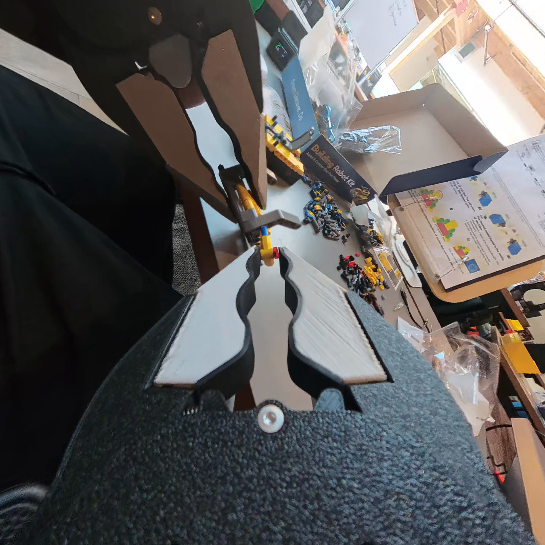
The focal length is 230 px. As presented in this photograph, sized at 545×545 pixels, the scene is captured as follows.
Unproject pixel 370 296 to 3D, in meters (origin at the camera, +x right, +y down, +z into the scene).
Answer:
(0.166, 0.041, 0.388)

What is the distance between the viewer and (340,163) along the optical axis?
447 mm

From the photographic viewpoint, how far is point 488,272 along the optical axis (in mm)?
545

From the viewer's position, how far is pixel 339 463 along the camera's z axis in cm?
4.5

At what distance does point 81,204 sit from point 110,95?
24.1 cm

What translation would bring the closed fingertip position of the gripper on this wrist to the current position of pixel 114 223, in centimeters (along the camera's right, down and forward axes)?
(-23.7, -5.9, 19.1)

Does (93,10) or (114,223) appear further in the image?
(114,223)

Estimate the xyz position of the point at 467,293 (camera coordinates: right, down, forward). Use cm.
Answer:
(47.0, 5.0, 55.2)

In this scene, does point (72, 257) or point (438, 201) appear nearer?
point (72, 257)

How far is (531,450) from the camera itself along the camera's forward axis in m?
0.476

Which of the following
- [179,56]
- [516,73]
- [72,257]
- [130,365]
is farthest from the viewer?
[516,73]

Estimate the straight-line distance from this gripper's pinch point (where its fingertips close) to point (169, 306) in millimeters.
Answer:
171

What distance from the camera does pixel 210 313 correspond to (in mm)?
86

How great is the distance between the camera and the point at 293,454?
0.046 metres

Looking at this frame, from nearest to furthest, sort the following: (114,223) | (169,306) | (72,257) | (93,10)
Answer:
(93,10) < (72,257) < (169,306) < (114,223)

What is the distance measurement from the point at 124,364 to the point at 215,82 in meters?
0.148

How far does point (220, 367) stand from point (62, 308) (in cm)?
20.0

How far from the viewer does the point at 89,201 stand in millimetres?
304

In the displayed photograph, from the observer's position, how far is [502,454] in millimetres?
2950

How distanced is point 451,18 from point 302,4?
16.303 ft

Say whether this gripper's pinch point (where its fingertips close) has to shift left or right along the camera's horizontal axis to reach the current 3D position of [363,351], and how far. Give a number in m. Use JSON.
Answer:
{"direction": "right", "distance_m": 0.029}

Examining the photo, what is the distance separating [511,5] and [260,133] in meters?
7.535

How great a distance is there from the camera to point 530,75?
4.372m

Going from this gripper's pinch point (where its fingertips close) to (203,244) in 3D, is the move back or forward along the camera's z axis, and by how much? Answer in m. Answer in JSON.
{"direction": "forward", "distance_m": 0.061}

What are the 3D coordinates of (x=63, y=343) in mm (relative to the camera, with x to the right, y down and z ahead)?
(-165, 56, 181)

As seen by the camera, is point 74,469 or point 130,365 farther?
point 130,365

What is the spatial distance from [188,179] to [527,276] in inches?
29.63
